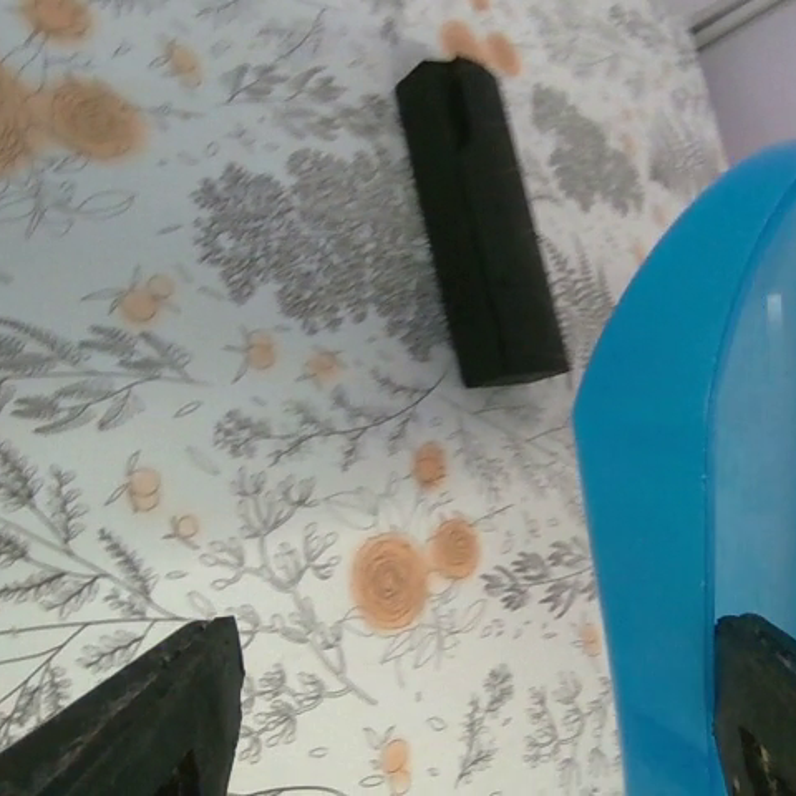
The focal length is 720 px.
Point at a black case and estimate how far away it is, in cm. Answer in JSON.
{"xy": [501, 322], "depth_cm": 33.4}
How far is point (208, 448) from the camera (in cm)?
25.1
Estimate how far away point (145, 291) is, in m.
0.248
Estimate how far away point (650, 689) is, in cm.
10.0
